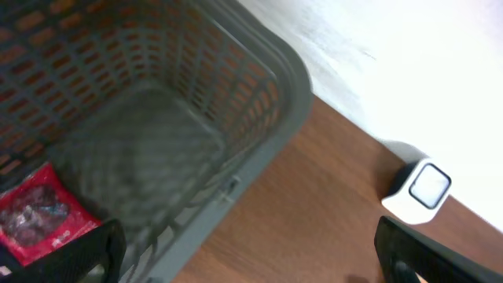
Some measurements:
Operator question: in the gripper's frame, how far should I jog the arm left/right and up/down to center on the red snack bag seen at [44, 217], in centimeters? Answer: 29.2 centimeters left and 17.9 centimeters down.
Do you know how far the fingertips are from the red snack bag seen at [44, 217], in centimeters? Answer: 39.7 centimeters.
